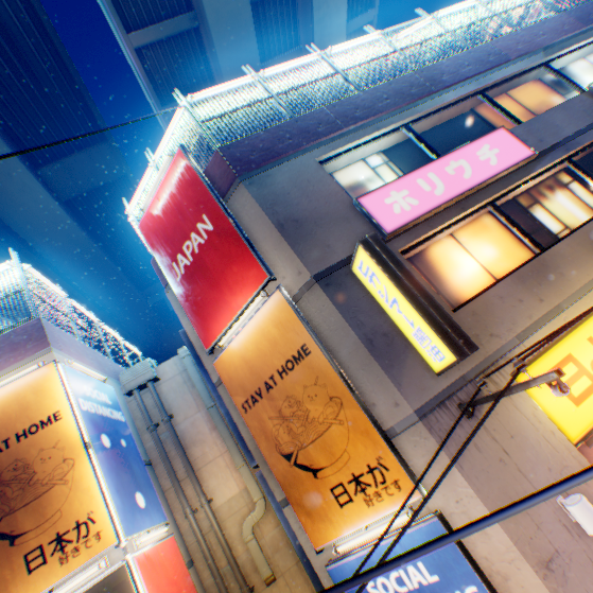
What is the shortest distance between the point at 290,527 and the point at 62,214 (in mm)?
20217

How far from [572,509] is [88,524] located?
8.40 metres

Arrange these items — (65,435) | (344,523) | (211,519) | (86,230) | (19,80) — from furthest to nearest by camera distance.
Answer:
(86,230) > (19,80) > (211,519) > (65,435) > (344,523)

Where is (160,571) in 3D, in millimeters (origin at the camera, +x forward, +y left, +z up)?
(7351, 2964, -6028)

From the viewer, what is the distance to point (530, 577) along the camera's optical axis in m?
4.46

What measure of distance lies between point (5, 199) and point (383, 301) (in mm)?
20344

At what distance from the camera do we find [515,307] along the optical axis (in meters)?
6.29

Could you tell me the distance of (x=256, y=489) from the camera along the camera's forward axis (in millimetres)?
10179

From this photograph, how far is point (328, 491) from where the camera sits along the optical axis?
6.11m

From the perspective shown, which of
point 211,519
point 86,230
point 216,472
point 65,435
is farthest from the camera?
point 86,230

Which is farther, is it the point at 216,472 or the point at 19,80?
the point at 19,80

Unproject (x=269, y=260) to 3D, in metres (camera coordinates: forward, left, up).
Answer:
(7.16, 0.54, 0.75)

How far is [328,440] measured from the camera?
6.11m

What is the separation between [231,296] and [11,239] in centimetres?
2089

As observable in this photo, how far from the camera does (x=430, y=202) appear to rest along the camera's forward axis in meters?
7.26

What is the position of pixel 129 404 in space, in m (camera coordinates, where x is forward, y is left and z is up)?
(11.41, 5.54, -3.63)

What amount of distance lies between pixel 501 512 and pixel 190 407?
442 inches

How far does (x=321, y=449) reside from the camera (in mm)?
6189

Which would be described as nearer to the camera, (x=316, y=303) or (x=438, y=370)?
(x=438, y=370)

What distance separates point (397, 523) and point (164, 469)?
785 cm

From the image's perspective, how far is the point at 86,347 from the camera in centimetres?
1081

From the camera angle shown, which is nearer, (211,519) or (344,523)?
(344,523)

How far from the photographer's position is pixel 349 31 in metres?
20.8
